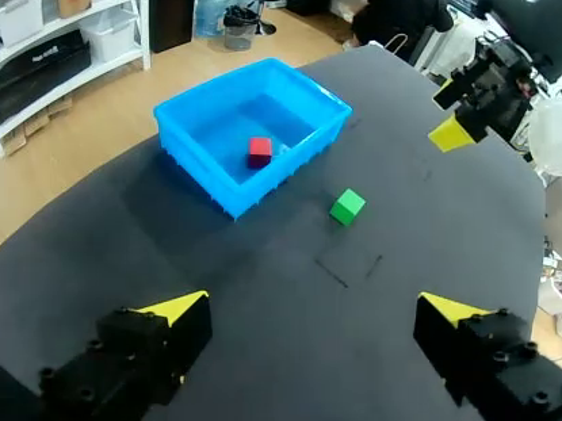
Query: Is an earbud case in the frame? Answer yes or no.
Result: no
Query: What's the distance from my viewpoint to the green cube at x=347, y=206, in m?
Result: 0.347
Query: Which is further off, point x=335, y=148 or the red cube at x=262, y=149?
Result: point x=335, y=148
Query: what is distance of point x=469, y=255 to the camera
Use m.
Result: 0.378
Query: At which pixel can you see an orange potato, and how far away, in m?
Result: not in this picture
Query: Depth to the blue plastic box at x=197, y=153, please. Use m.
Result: 0.293
